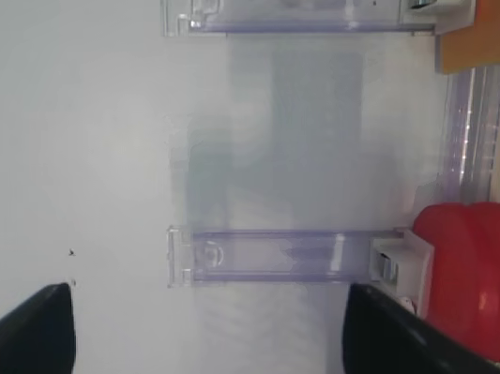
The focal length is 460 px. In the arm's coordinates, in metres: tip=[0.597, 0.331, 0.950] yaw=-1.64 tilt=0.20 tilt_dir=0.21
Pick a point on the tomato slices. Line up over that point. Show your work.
Tomato slices: pixel (466, 273)
Spot straight below the gripper: (218, 193)
Offset right in the image ≈ 0.117 m
Offset up in the image ≈ -0.025 m
Image right, in the arm's axes = (cos(yaw), sin(yaw)) = (cos(-1.64), sin(-1.64)) = (-0.069, -0.998)
Image up, in the arm's axes = (-sin(yaw), cos(yaw)) = (0.998, -0.069)
Move = offset right × image right + offset up × image up = 0.117 × (-0.069, -0.998) + (-0.025) × (0.998, -0.069) = (-0.033, -0.115) m
Goal = tip + move = (0.597, 0.331) + (-0.033, -0.115) = (0.564, 0.216) m
Distance to move = √((-0.033)² + (-0.115)²) = 0.120 m
Lined up before moving (within 0.02 m)? 0.120 ≥ 0.02, so no
